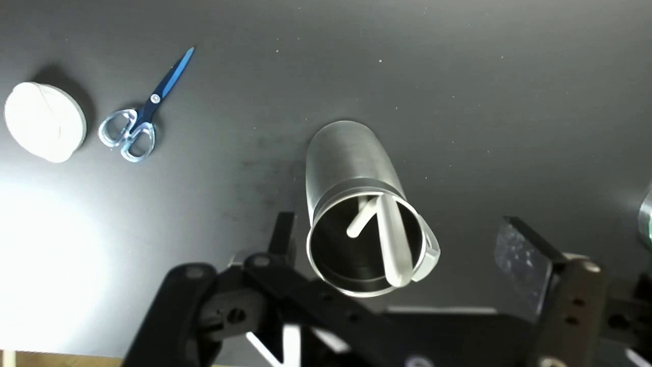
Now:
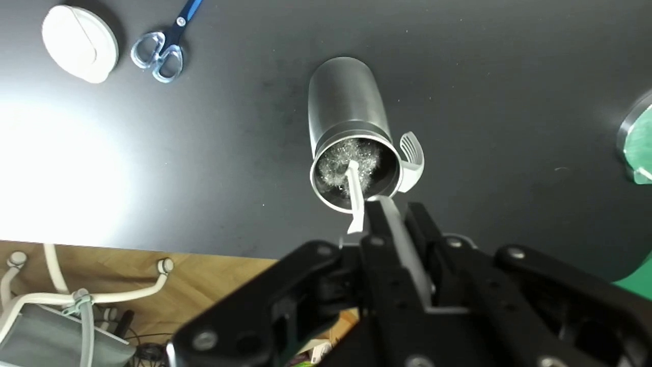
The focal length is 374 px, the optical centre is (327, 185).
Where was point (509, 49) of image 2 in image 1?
[507, 126]
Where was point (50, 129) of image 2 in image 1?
[3, 212]
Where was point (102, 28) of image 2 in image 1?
[70, 105]
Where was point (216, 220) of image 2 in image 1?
hidden
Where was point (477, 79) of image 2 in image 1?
[475, 157]
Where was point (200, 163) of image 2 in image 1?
[170, 250]
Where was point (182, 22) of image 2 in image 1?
[156, 99]
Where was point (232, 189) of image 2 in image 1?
hidden
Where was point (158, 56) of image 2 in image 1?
[128, 134]
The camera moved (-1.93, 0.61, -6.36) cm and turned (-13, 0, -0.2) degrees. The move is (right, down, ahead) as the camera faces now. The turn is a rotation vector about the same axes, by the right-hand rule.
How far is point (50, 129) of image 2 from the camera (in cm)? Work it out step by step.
Same point in image 1: (3, 212)
Lens distortion: small
Corrected for the turn = (3, 212) rotated by (13, 0, 0.2) degrees = (0, 125)
Parallax in x = 0 - 50 = -50 px
Pixels from centre = 0 - 327 = -327 px
Depth = (focal length * move right - pixels from centre * move ahead) / parallax = (374 * (-1.93) - (-327) * (-6.36)) / (-50) = (-721.82 - 2079.72) / (-50) = -2801.54 / (-50) = 56.0 cm
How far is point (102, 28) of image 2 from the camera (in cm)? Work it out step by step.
Same point in image 1: (70, 105)
Lens distortion: small
Corrected for the turn = (70, 105) rotated by (13, 0, 0.2) degrees = (50, 9)
Parallax in x = 50 - 102 = -52 px
Pixels from centre = 50 - 327 = -277 px
Depth = (focal length * move right - pixels from centre * move ahead) / parallax = (374 * (-1.93) - (-277) * (-6.36)) / (-52) = (-721.82 - 1761.72) / (-52) = -2483.54 / (-52) = 47.8 cm
